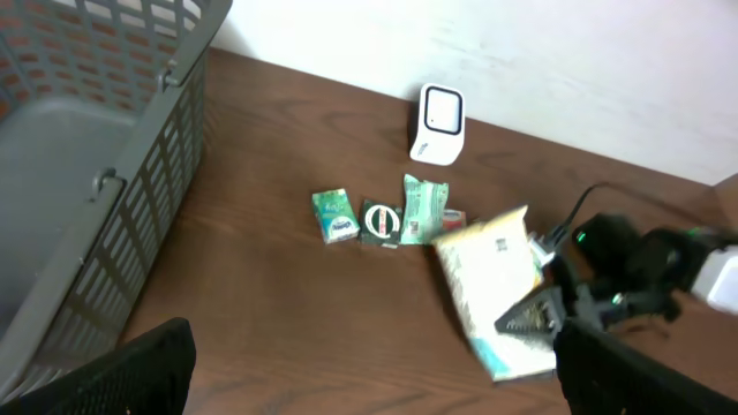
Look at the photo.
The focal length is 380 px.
Pixel 96,303 is less than 40 cm from camera, true? Yes or no?

yes

Find the distance between pixel 341,378 and the camera.

Its depth is about 47.7 cm.

What distance separates pixel 212,382 from the camera?

The camera is 43.3 cm from pixel 212,382.

I'd like to know the distance between pixel 91,42 and pixel 341,378.

Estimated: 51.3 cm.

Give the 3D distance separating pixel 66,314 and pixel 332,190.

Estimated: 39.6 cm.

Distance between pixel 96,303 and pixel 593,300 please

Just about 49.7 cm.

